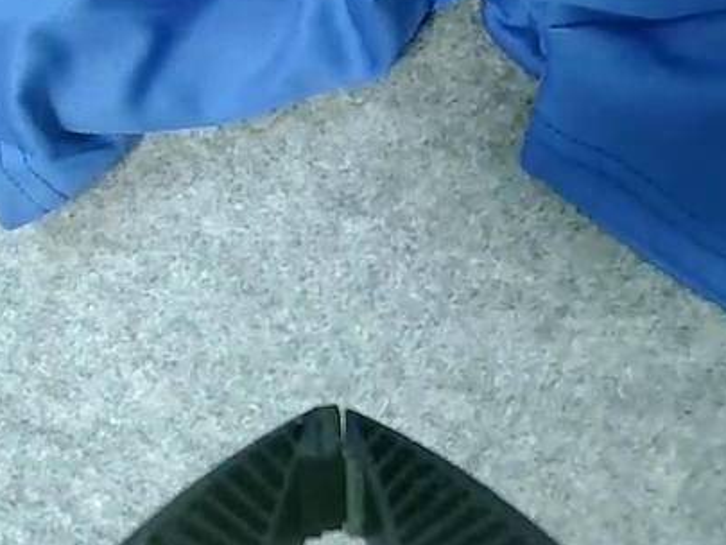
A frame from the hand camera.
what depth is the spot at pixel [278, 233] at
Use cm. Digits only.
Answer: 22.2
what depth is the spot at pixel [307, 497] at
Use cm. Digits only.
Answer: 11.7
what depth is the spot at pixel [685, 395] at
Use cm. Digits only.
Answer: 21.7
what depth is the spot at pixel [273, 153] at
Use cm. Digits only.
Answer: 21.8
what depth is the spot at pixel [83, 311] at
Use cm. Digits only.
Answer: 23.3
